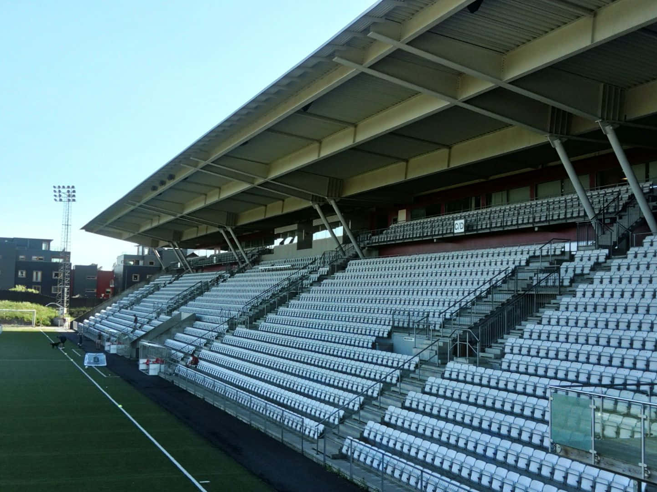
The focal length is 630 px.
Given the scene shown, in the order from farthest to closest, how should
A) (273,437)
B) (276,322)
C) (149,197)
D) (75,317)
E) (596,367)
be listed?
(75,317), (149,197), (276,322), (273,437), (596,367)

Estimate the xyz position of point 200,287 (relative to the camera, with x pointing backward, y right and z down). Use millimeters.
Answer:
(-45171, -9168, 2998)

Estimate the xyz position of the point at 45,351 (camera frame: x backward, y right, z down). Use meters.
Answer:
(-36.59, -16.59, 6.23)

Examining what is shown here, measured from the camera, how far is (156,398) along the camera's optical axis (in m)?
21.5

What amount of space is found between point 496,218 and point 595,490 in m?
16.5

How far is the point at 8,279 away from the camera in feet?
247

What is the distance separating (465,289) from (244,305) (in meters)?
15.1

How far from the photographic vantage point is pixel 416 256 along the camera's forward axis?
27.4m

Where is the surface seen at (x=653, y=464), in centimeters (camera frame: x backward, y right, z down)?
(-783, 394, 266)

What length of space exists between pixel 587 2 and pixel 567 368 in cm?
773

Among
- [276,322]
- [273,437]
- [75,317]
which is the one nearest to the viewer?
[273,437]

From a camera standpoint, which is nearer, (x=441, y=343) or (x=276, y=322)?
(x=441, y=343)

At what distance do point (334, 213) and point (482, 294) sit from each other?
64.0 feet

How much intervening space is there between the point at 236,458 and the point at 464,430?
508 centimetres

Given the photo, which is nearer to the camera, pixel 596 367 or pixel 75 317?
pixel 596 367

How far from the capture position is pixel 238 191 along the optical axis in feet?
112

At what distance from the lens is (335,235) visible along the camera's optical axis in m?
34.9

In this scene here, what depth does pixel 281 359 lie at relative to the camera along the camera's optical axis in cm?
2267

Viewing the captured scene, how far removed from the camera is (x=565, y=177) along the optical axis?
2416 centimetres

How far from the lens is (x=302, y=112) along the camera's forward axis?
73.3ft

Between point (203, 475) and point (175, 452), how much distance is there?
202 centimetres

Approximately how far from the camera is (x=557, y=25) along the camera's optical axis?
48.7 ft

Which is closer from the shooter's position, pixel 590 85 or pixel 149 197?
pixel 590 85
